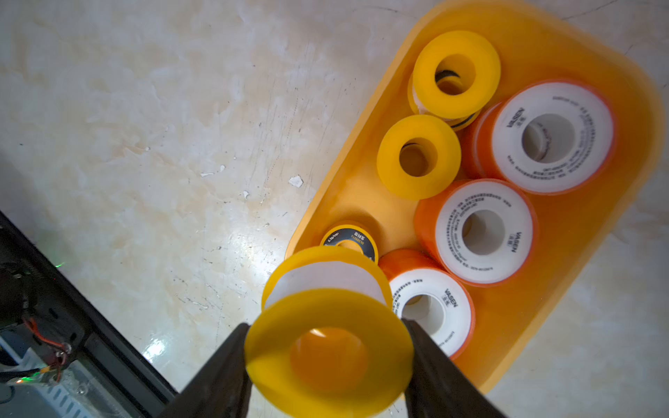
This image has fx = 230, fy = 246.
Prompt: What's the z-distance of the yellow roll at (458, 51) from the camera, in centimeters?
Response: 17.0 centimetres.

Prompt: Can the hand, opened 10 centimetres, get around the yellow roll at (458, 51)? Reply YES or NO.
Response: YES.

